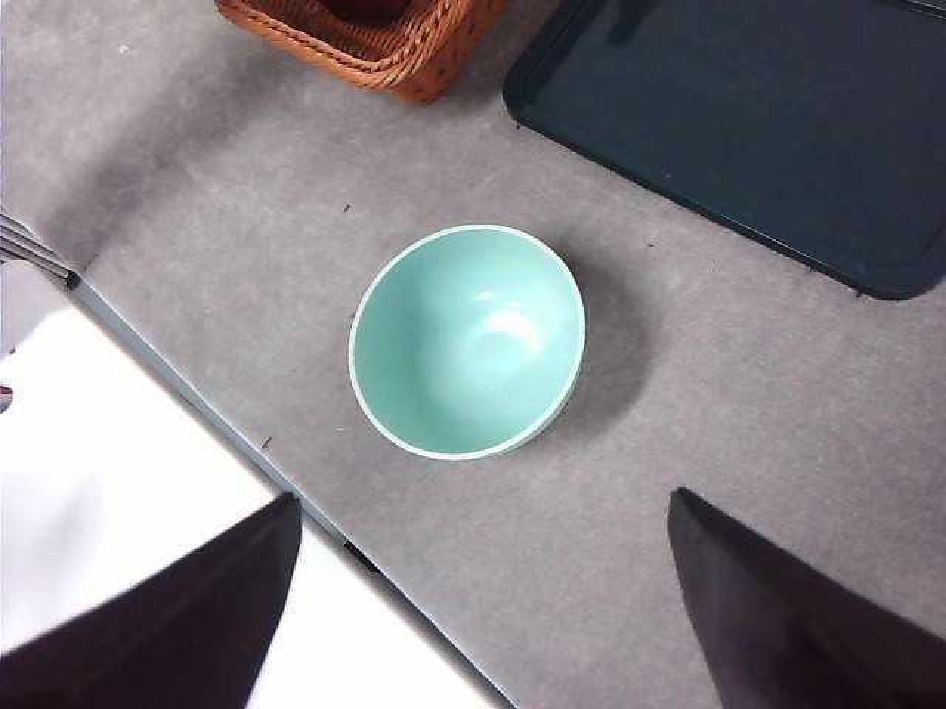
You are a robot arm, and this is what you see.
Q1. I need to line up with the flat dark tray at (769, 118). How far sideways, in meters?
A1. Something like 0.153 m right.

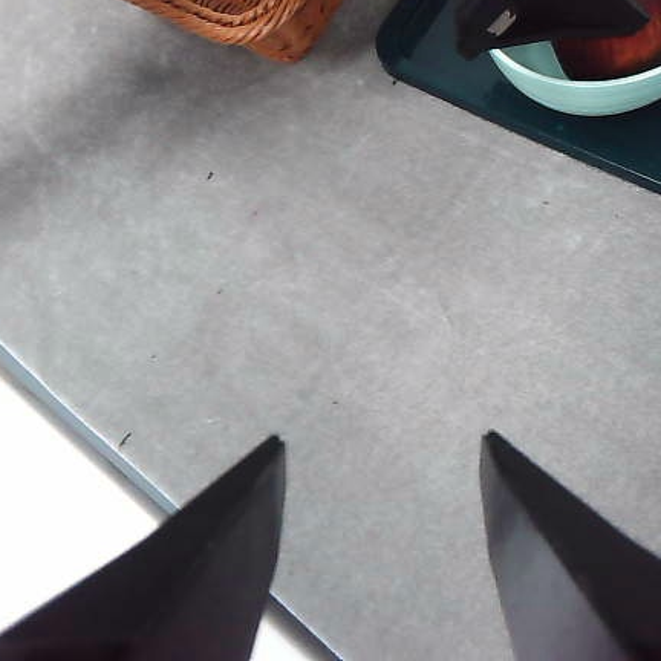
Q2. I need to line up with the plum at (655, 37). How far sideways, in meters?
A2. Something like 0.122 m right.

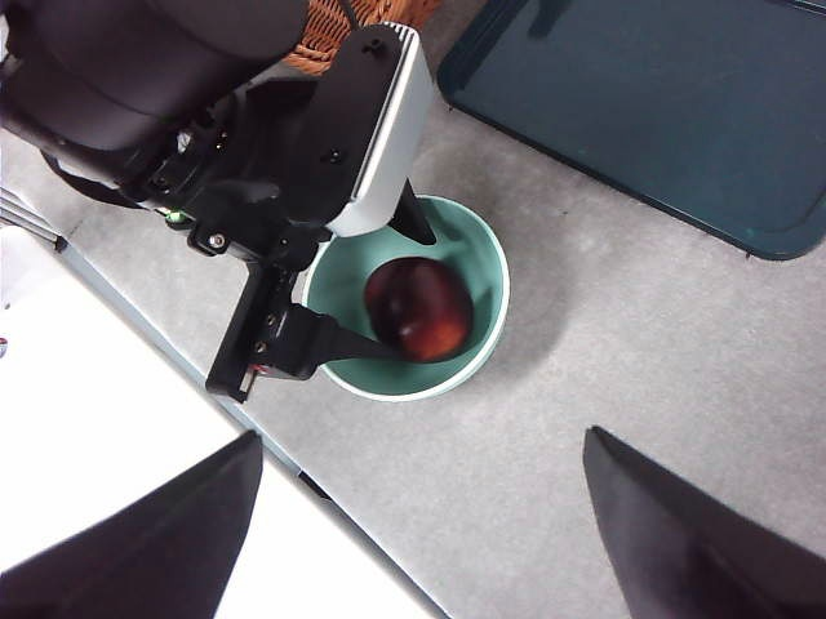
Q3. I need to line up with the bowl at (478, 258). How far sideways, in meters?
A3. Something like 0.032 m right.

